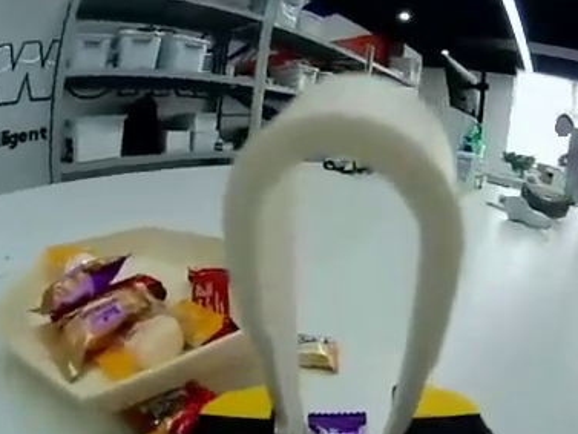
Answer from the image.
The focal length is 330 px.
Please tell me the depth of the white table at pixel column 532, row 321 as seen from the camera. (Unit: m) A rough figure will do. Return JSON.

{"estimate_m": 0.2}

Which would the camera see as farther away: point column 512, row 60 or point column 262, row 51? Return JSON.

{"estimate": "point column 512, row 60"}

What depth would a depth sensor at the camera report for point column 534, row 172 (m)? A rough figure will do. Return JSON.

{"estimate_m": 2.6}

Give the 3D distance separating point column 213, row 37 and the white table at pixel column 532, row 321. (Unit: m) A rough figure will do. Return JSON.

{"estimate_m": 3.1}

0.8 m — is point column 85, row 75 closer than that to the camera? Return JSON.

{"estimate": false}

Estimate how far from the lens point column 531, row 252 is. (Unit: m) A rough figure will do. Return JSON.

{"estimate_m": 0.4}

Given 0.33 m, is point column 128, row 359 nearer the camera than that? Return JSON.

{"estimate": true}

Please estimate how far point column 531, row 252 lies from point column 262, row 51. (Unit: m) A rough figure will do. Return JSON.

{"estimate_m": 2.3}

